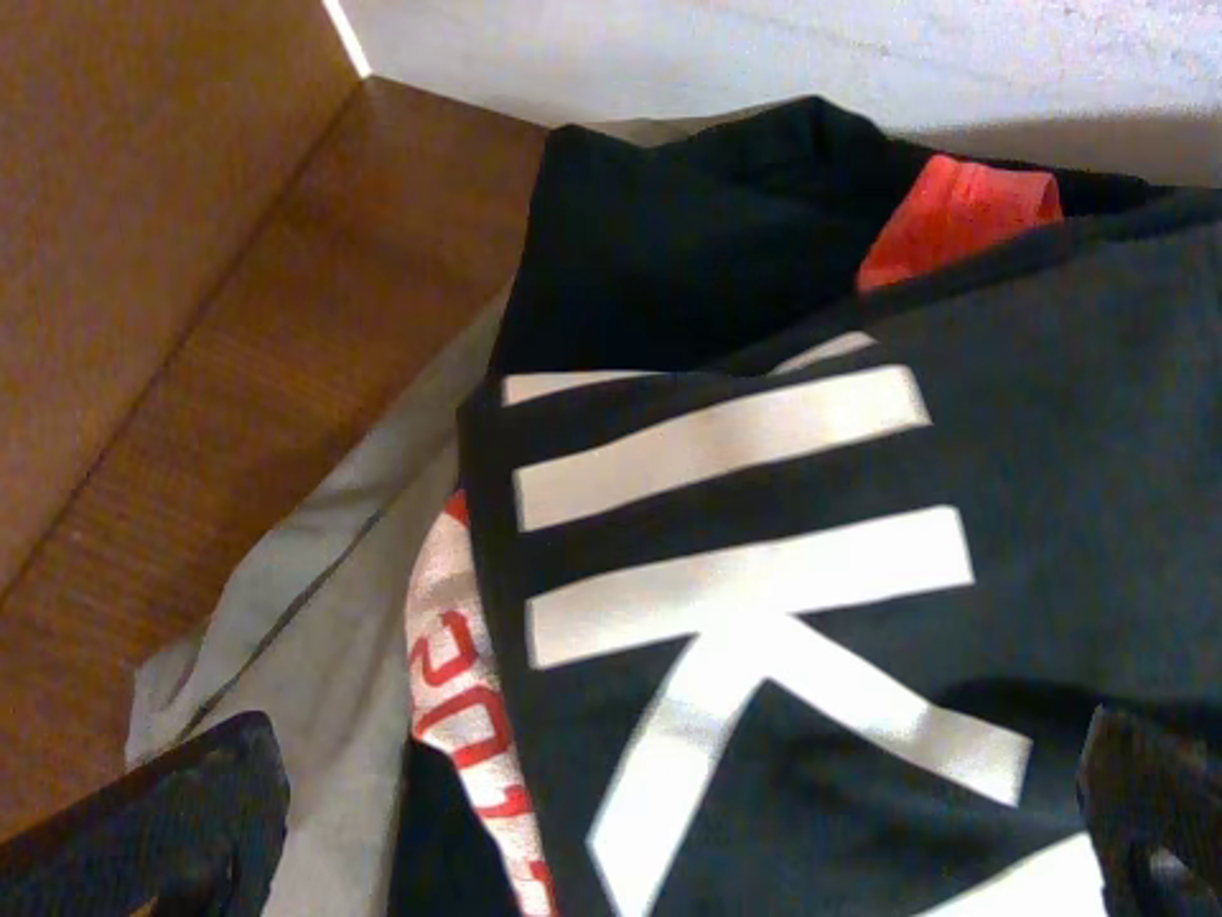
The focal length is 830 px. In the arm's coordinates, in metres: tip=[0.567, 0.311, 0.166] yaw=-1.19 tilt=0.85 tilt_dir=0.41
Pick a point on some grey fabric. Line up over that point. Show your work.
Grey fabric: at (306, 638)
Going straight down, the gripper lands at: (697, 772)
Gap right in the picture ≈ -0.120 m
Gap up in the picture ≈ 0.039 m
Picture right, in the arm's axes = (cos(yaw), sin(yaw)) = (cos(-1.19), sin(-1.19)) = (0.372, -0.928)
Picture up, in the arm's axes = (-sin(yaw), cos(yaw)) = (0.928, 0.372)
Move = gap right × picture right + gap up × picture up = -0.120 × (0.372, -0.928) + 0.039 × (0.928, 0.372) = (-0.008, 0.126) m
New position = tip + move = (0.567, 0.311) + (-0.008, 0.126) = (0.559, 0.437) m
Length of the move = √((-0.008)² + 0.126²) = 0.126 m
Lined up to begin with (within 0.02 m)? 0.126 ≥ 0.02, so no
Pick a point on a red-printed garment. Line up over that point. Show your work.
Red-printed garment: at (968, 217)
Going straight down, the gripper lands at: (697, 772)
Gap right in the picture ≈ 0.073 m
Gap up in the picture ≈ 0.144 m
Picture right, in the arm's axes = (cos(yaw), sin(yaw)) = (cos(-1.19), sin(-1.19)) = (0.372, -0.928)
Picture up, in the arm's axes = (-sin(yaw), cos(yaw)) = (0.928, 0.372)
Move = gap right × picture right + gap up × picture up = 0.073 × (0.372, -0.928) + 0.144 × (0.928, 0.372) = (0.161, -0.014) m
New position = tip + move = (0.567, 0.311) + (0.161, -0.014) = (0.728, 0.297) m
Length of the move = √(0.161² + (-0.014)²) = 0.162 m
Lined up to begin with (within 0.02 m)? 0.162 ≥ 0.02, so no
